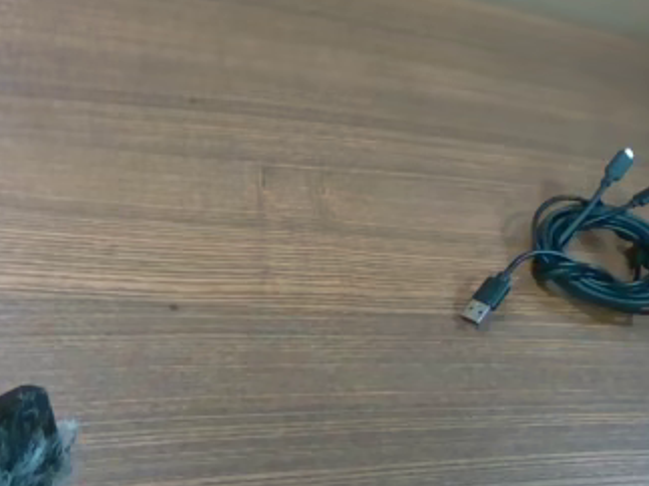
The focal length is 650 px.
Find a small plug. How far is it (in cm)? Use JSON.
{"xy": [493, 288], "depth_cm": 36.0}
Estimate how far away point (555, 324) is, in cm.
37.6
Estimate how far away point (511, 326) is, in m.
0.365
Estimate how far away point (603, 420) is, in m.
0.338
